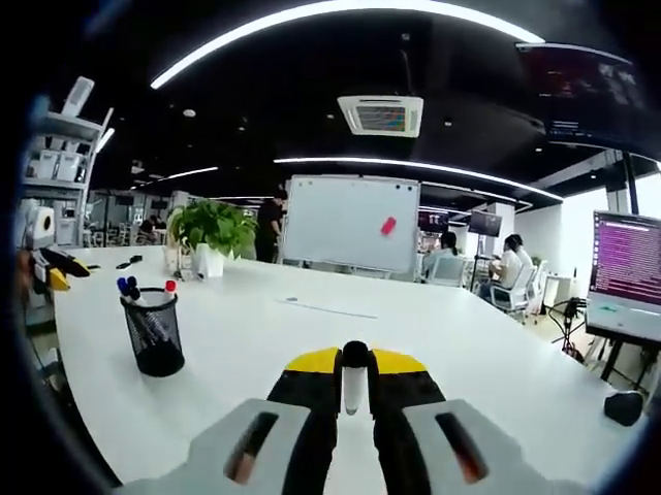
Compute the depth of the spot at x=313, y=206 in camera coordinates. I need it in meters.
1.48 metres
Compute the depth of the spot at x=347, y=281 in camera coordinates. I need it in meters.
1.02 metres
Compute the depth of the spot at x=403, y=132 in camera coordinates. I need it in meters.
2.59 metres
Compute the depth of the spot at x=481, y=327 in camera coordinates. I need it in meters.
0.48 metres
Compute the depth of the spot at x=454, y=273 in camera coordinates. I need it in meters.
2.46 metres
